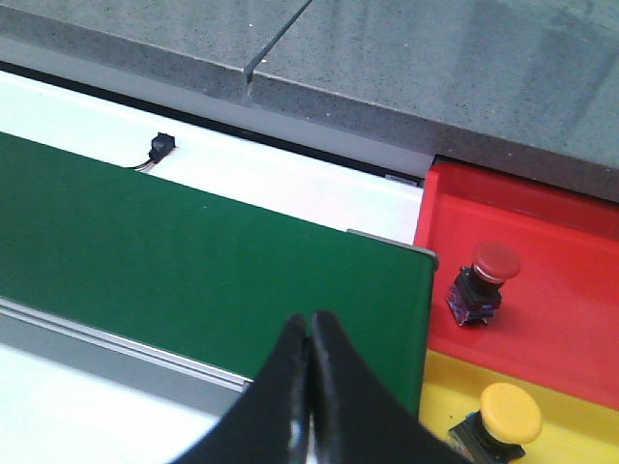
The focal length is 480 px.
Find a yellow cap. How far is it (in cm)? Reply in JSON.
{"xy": [510, 413], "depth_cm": 29.6}
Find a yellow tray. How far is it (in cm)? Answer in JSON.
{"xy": [581, 429], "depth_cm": 36.8}
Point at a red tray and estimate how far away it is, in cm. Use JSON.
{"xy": [551, 337], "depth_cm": 43.0}
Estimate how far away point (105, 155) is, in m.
0.534
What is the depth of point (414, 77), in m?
0.561
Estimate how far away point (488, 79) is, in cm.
58.2
